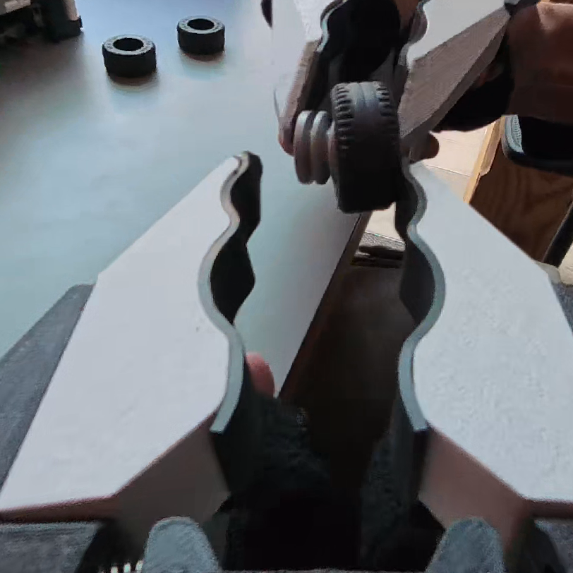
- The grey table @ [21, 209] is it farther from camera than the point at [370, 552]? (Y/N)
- Y.
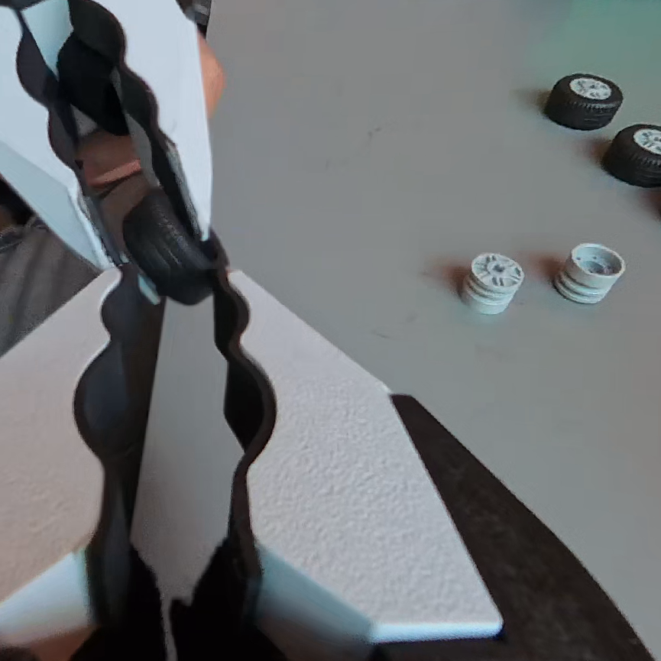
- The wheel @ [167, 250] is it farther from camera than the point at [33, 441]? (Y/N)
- Y.
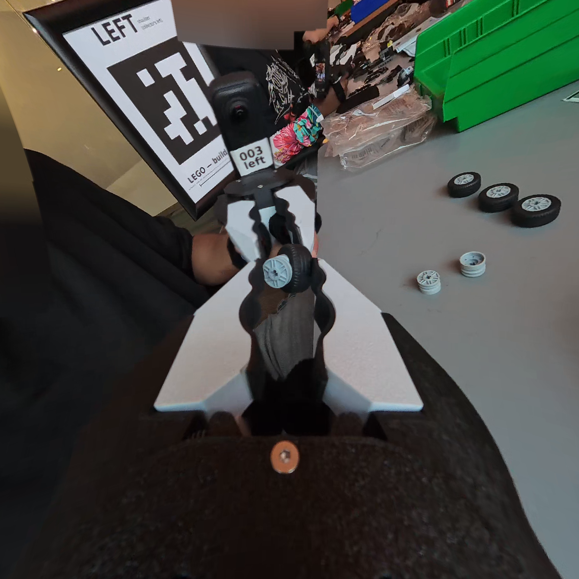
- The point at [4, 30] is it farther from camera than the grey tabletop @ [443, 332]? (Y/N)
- Y.
